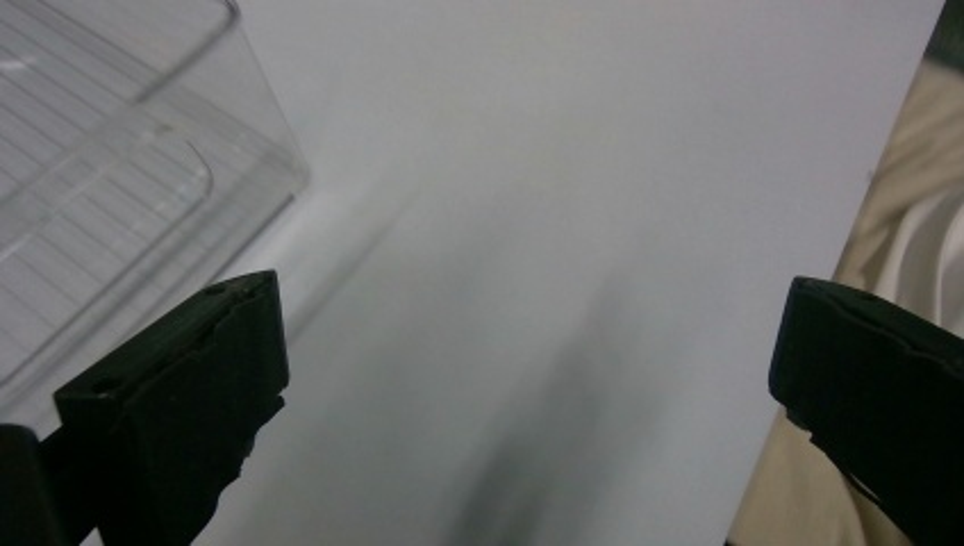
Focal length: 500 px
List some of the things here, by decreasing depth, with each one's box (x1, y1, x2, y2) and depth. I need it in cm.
1. white plastic object: [875, 184, 964, 334], 22.4 cm
2. beige fabric: [730, 61, 964, 546], 20.3 cm
3. clear plastic container: [0, 0, 307, 430], 13.1 cm

